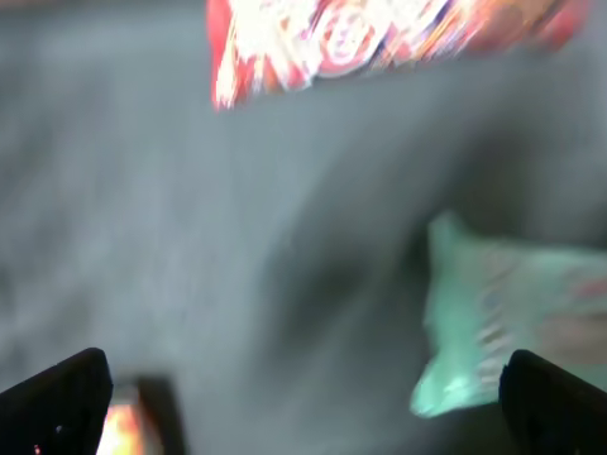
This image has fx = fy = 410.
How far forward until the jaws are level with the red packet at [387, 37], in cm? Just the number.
12.5
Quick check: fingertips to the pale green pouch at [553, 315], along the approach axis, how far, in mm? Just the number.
68
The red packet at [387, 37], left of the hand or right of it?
right
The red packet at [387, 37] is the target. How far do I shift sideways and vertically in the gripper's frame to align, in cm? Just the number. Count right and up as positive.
3.7, 6.9
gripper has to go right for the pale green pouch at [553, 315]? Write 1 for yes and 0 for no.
1
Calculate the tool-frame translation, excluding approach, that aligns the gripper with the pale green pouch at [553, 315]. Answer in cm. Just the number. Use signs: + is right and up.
10.7, -3.7
